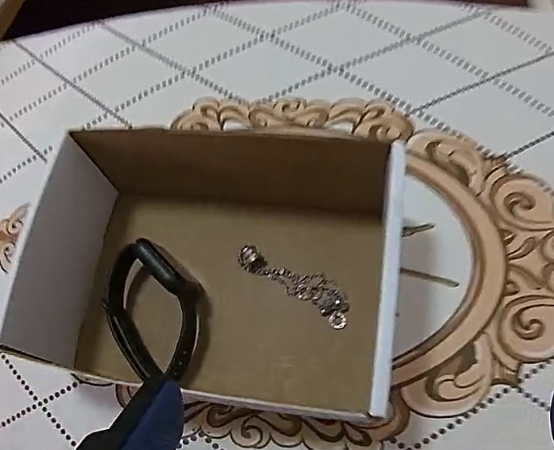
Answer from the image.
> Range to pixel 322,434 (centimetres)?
Somewhere near 23.1 cm.
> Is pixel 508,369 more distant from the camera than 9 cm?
yes
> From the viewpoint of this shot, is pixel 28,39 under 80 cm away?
yes
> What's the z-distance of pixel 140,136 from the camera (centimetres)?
Maybe 24.9 cm.
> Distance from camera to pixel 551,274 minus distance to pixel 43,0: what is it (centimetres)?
Depth difference is -94.4 cm.
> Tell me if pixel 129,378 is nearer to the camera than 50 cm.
yes
